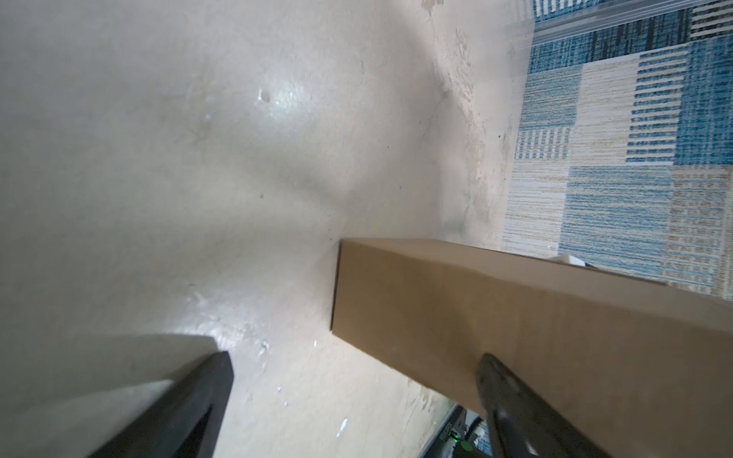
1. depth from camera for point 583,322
8.1 cm
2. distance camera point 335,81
12.5 cm
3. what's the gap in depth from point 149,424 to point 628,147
43.3 cm
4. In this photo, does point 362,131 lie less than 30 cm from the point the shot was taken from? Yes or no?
Yes
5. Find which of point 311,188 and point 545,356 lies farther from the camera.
Point 311,188
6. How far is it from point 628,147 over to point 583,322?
64.1 cm
